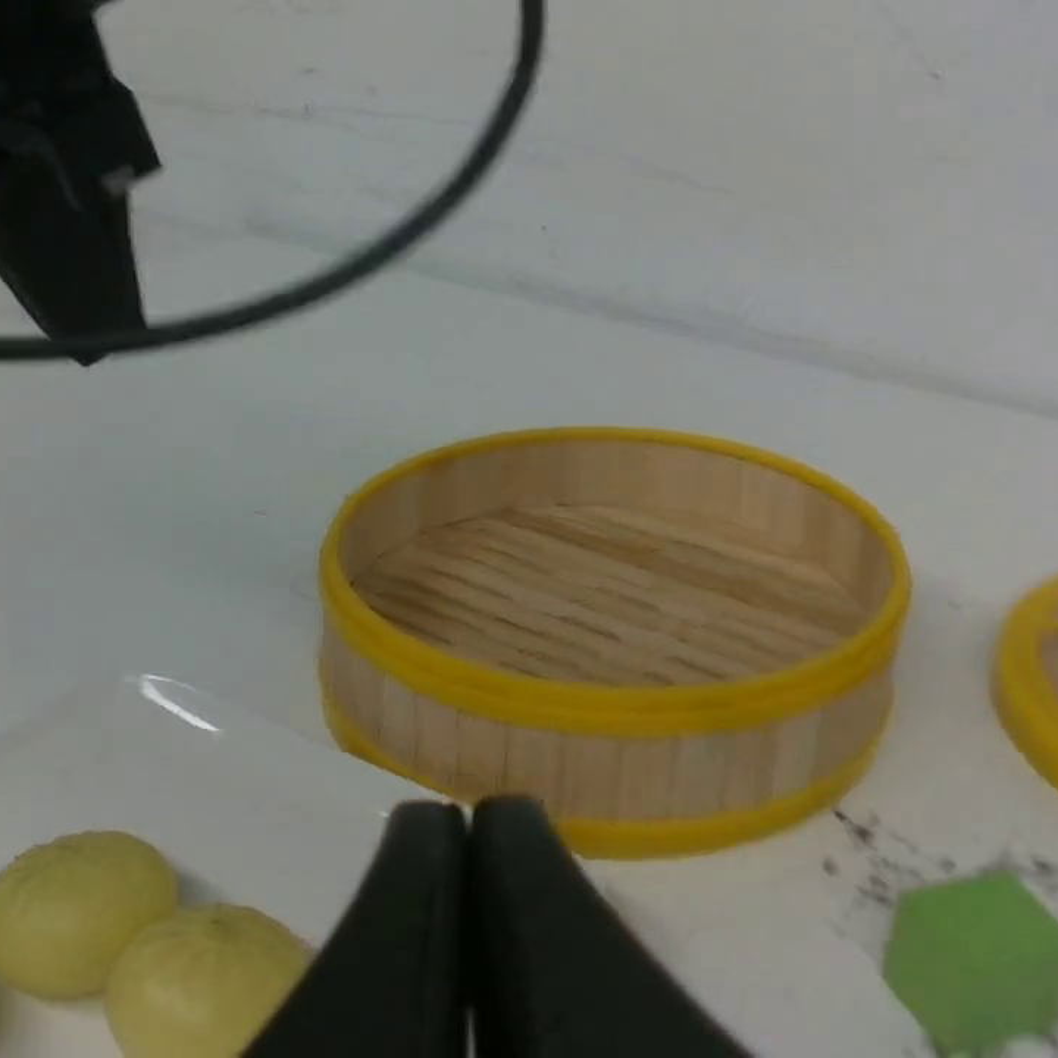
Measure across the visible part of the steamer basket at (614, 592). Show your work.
Physical size ≈ 19.7 cm
Opposite edges: (323, 600), (889, 681)
Size in pixels = sqrt((889 - 323)^2 + (681 - 600)^2) = 572 px
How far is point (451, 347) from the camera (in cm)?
89.9
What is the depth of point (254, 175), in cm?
117.0
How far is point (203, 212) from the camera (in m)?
1.234
